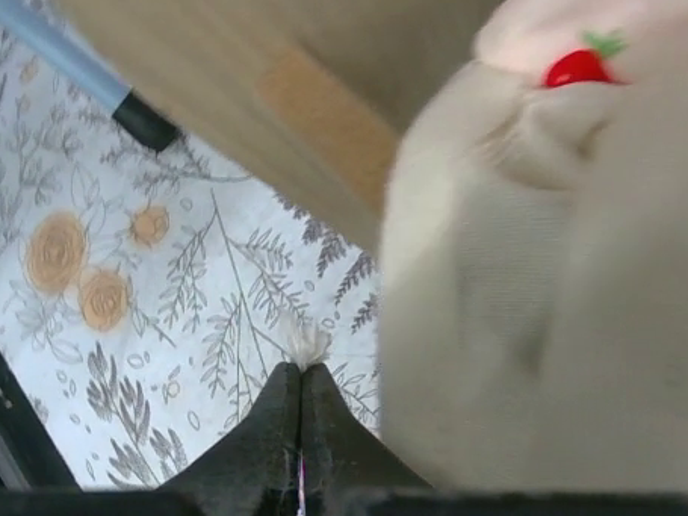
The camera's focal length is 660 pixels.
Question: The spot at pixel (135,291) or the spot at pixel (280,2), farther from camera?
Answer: the spot at pixel (135,291)

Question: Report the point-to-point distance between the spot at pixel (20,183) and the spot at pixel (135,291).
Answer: 10 cm

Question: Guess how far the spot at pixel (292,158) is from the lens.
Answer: 14 cm

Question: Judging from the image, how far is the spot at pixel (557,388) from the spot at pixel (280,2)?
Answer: 8 cm

